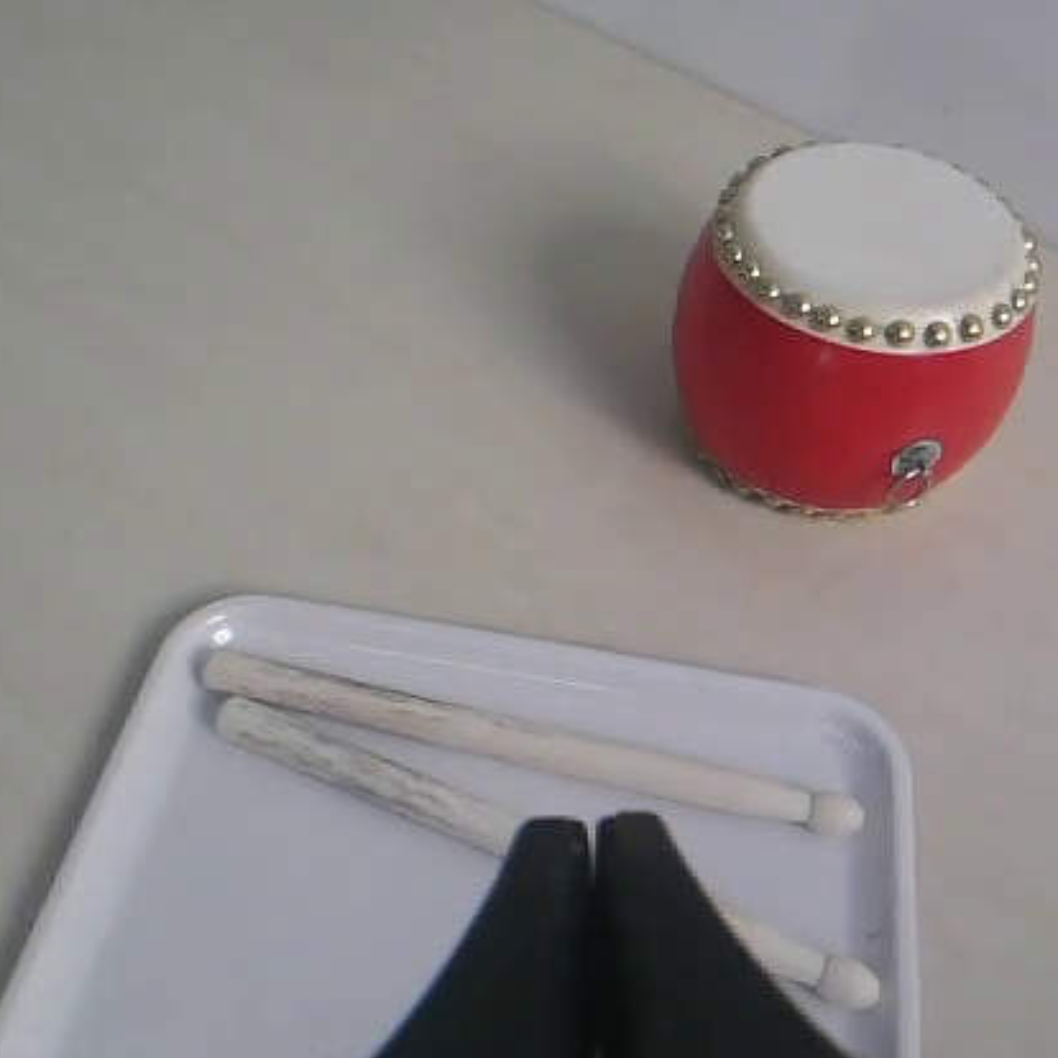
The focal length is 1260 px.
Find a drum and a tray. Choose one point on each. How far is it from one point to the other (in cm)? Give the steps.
Drum: at (862, 279), depth ≈ 44.5 cm
Tray: at (244, 923), depth ≈ 38.9 cm
Gap across the image ≈ 29.3 cm
Depth gap = 44.5 − 38.9 = 5.6 cm
Distance = √(gap across the image² + depth gap²) = √(29.3² + 5.6²) = 29.8 cm
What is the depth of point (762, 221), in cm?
46.4
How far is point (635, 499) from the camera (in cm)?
51.2
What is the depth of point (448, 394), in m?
0.543
